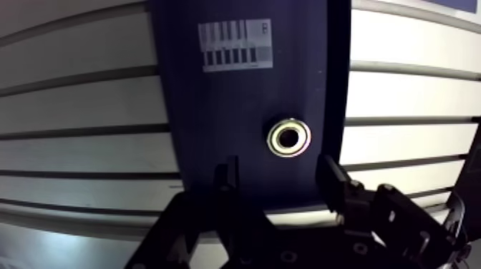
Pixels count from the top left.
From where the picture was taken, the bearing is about 9 inches away.
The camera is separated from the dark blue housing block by 8 inches.
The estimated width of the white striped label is 2 inches.
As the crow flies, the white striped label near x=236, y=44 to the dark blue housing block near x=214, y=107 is 2 inches.
